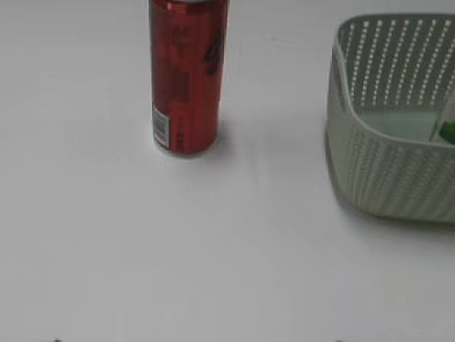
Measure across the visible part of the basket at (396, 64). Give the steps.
Actual span ≈ 17.3 cm
Opposite edges: (441, 15), (441, 221)
Span in the image = 221 − 15 = 206 px
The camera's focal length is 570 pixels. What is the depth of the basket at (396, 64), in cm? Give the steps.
Depth = focal length × actual span / span in the image = 570 × 17.3 / 206 = 47.9 cm
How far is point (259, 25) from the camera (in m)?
0.628
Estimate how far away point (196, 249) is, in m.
0.437
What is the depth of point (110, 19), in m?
0.634
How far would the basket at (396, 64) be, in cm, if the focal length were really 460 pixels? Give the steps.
Depth = focal length × actual span / span in the image = 460 × 17.3 / 206 = 38.6 cm
